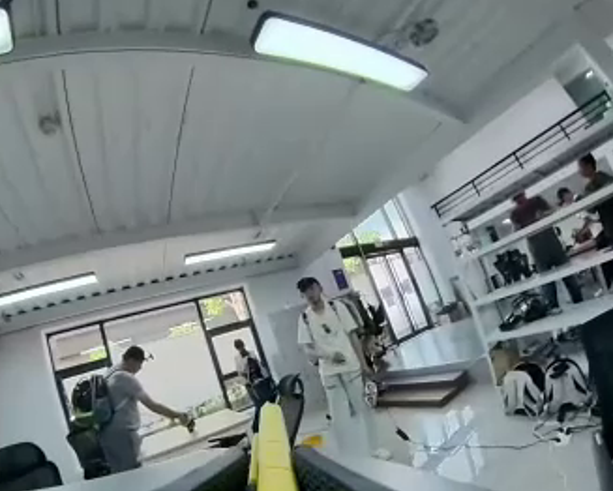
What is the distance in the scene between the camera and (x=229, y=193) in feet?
9.733

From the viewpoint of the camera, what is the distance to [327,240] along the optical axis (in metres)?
5.053

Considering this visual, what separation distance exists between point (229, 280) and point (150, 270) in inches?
60.10

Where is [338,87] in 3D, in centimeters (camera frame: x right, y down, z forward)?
(26.0, -123.3, 216.7)

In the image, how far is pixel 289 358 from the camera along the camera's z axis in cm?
443.9

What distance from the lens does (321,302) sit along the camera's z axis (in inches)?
95.15

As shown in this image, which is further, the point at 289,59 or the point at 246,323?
the point at 246,323

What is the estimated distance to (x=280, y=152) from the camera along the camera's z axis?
267.9cm

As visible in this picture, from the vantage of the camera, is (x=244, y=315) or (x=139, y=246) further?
(x=244, y=315)

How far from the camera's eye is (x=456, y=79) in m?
2.468

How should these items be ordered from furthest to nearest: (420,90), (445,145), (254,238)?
(254,238) > (445,145) > (420,90)

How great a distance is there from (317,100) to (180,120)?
104.6 cm

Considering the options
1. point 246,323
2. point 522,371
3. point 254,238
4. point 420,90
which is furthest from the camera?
point 246,323

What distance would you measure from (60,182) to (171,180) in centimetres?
92.2

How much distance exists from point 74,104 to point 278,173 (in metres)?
1.952

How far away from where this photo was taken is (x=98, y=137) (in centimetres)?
162.5

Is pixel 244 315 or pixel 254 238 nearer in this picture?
pixel 254 238

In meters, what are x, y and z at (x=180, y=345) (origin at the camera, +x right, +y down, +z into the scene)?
(-2.180, 1.687, 4.368)

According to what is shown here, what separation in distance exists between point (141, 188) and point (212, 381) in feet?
11.671

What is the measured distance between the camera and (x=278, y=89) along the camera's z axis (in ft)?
6.530

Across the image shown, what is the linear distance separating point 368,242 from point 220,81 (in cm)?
553.3

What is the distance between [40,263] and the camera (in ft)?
6.784

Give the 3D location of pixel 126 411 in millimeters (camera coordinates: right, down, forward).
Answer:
(-1558, 1382, 1857)
